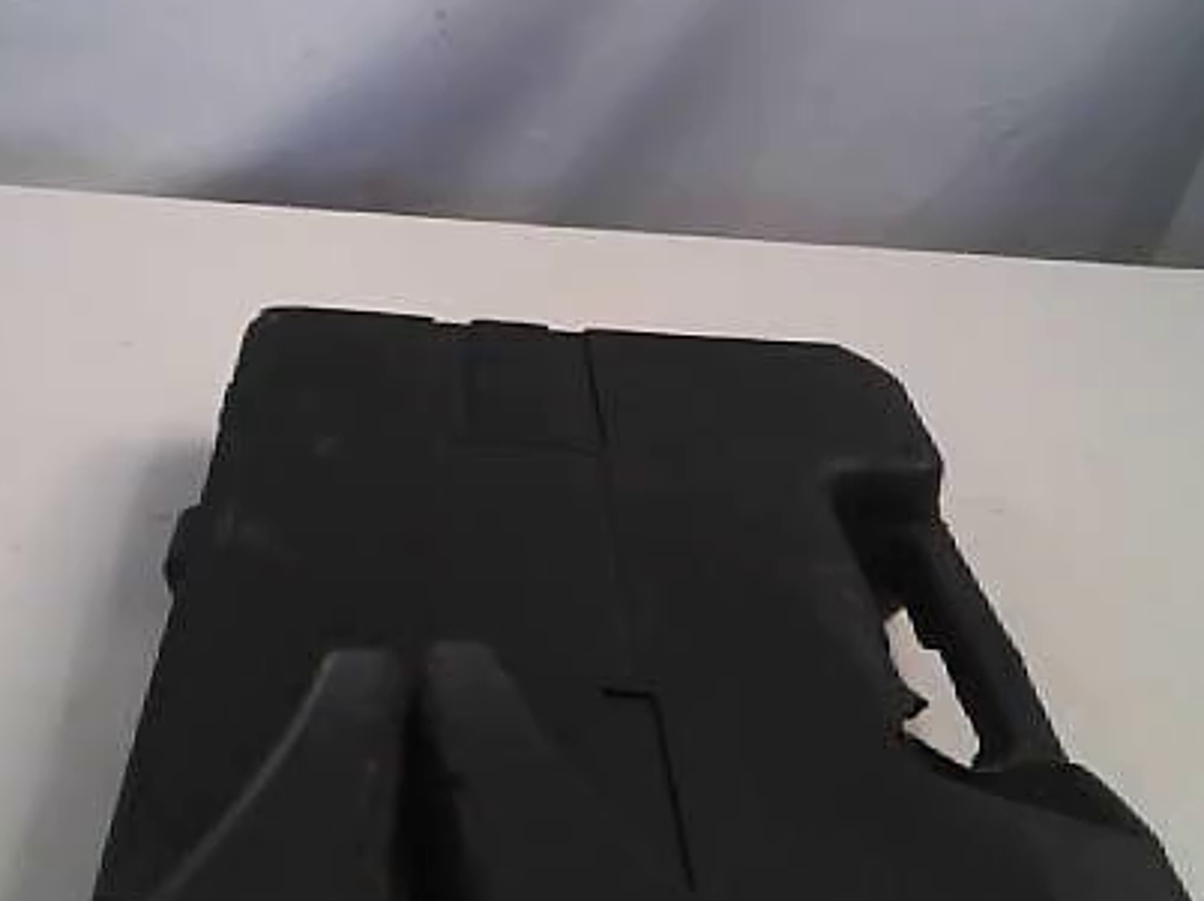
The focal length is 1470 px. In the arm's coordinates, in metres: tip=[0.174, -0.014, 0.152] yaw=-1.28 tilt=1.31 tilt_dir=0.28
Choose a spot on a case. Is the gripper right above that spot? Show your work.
Case: pixel (705, 546)
Where the gripper would land: below the image
Offset right in the image ~ 0.080 m
Offset up in the image ~ 0.190 m
Image right, in the arm's axes = (cos(yaw), sin(yaw)) = (cos(-1.28), sin(-1.28)) = (0.287, -0.958)
Image up, in the arm's axes = (-sin(yaw), cos(yaw)) = (0.958, 0.287)
Move = offset right * image right + offset up * image up = 0.080 * (0.287, -0.958) + 0.190 * (0.958, 0.287) = (0.205, -0.022) m
Goal = tip + move = (0.174, -0.014) + (0.205, -0.022) = (0.379, -0.036) m
Distance to move = sqrt(0.205**2 + (-0.022)**2) = 0.206 m
Lined up (within 0.02 m)? 0.206 >= 0.02, so no
